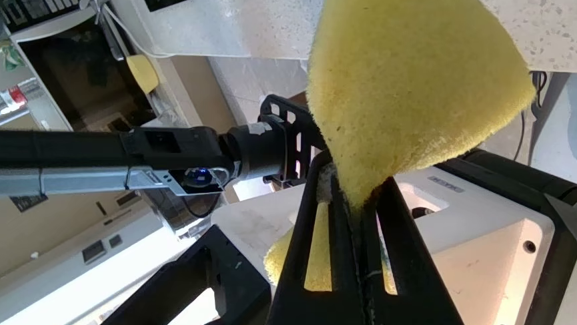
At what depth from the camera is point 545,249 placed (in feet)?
1.198

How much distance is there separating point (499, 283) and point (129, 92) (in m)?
1.387

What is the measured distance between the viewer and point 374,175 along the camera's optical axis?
0.110 meters

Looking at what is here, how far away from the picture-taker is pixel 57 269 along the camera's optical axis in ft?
11.085

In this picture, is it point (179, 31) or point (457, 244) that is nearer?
point (457, 244)

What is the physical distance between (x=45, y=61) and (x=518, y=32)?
141.3 centimetres

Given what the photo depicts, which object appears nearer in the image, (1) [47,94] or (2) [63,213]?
(1) [47,94]

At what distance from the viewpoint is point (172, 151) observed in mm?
589

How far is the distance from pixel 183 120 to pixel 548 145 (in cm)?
106.7

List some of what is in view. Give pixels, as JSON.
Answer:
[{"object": "sponge", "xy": [406, 72]}]

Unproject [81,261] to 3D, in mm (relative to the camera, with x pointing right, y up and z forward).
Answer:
(-1629, -781, 3414)

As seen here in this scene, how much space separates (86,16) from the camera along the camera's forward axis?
1313mm

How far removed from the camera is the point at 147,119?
1585 mm

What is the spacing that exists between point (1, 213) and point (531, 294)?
3776mm

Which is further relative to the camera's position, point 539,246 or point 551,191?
point 551,191

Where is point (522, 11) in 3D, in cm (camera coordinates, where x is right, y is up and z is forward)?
(14.9, 9.6, 26.9)

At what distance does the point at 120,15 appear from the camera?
1.329 m

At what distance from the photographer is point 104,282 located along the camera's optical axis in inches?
133.00
